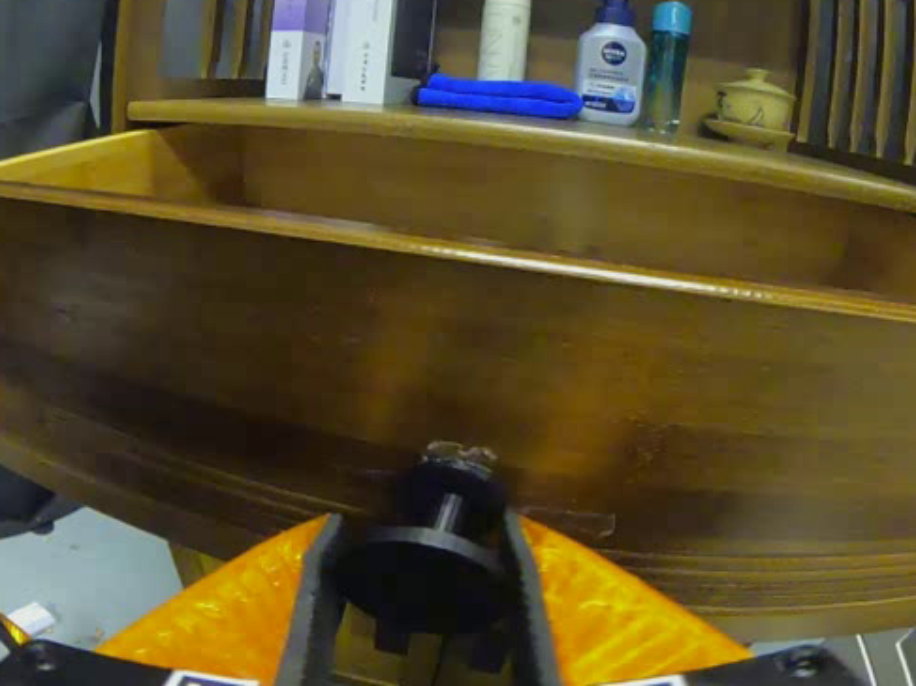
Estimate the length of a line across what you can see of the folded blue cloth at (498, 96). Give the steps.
Physical size ≈ 13.1 cm
Endpoints: (417, 89), (580, 104)
Size in the image = √((580 - 417)² + (104 - 89)²) = 164 px
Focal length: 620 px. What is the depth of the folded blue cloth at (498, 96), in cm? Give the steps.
Depth = focal length × physical size / size in the image = 620 × 13.1 / 164 = 49.5 cm
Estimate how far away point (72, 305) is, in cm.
16.1
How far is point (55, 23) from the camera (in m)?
0.689
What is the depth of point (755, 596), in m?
0.150
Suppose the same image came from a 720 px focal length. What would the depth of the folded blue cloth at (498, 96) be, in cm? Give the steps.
Depth = focal length × physical size / size in the image = 720 × 13.1 / 164 = 57.5 cm
